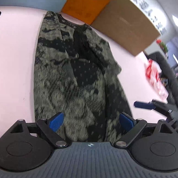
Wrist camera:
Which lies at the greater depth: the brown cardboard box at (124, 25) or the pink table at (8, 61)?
The brown cardboard box.
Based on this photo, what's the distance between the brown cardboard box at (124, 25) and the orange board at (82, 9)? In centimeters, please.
26.2 centimeters.
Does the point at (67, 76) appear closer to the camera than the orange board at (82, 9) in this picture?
Yes.
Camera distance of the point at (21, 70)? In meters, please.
0.181 meters.
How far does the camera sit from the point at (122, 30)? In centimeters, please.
52.4 centimeters.
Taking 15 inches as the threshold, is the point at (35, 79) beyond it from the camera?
No.
